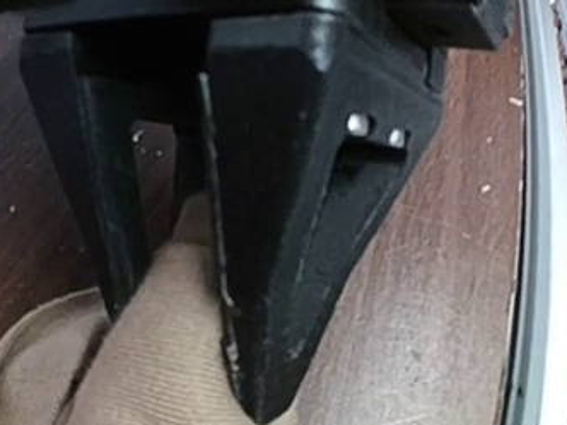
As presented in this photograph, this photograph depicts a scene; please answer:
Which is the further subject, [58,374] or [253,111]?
[58,374]

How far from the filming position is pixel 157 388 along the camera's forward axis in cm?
10.2

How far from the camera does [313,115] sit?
7.9cm

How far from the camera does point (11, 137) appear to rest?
177 millimetres

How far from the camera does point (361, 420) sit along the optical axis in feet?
0.471

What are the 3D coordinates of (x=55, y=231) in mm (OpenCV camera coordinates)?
(-67, 6, 160)

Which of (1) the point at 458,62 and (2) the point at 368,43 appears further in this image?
(1) the point at 458,62

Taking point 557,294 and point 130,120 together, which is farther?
point 557,294

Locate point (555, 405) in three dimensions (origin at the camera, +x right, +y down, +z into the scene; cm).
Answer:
(8.3, 5.7, 15.5)

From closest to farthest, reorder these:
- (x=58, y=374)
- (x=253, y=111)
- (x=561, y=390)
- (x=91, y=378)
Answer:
1. (x=253, y=111)
2. (x=91, y=378)
3. (x=58, y=374)
4. (x=561, y=390)

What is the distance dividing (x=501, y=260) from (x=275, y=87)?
13.0 centimetres

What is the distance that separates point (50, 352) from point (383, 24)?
0.109 metres

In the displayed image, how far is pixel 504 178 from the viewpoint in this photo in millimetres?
204

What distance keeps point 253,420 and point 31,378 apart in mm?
61

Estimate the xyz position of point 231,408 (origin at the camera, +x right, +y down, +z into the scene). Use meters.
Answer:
(-0.009, 0.037, 0.104)

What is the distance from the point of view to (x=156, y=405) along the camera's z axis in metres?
0.101

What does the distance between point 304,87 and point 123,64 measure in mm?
52

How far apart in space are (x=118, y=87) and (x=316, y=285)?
2.27 inches

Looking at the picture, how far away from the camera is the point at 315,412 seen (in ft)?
0.469

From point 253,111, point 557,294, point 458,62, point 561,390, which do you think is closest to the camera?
point 253,111

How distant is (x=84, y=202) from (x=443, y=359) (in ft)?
0.352

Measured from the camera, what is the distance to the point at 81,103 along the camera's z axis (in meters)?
0.107

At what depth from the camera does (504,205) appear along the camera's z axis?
196mm
